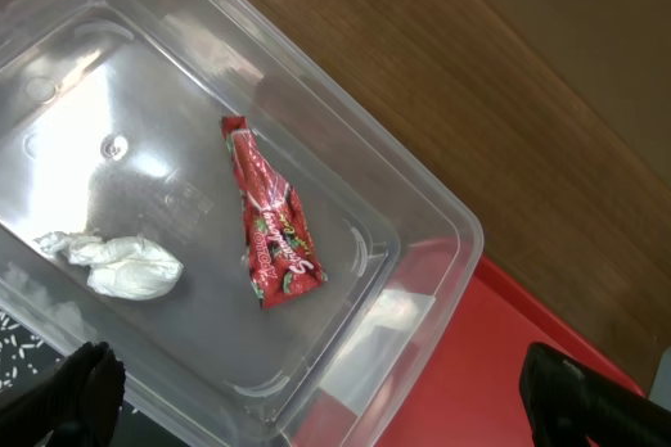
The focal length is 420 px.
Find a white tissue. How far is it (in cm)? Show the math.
Location: (134, 267)
Endpoints: (106, 294), (110, 240)
Size in pixels = √((110 − 106)² + (294 − 240)²) = 54 px
Actual size ≈ 3.2 cm
Depth = focal length × actual size / size in pixels = 420 × 3.2 / 54 = 24.9 cm
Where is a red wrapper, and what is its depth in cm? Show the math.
Location: (286, 267)
Endpoints: (232, 117), (295, 296)
Size in pixels = √((295 − 232)² + (296 − 117)²) = 190 px
Actual size ≈ 13.5 cm
Depth = focal length × actual size / size in pixels = 420 × 13.5 / 190 = 29.8 cm
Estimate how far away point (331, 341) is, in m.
0.310
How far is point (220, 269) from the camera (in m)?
0.293
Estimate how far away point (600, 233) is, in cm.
42.4
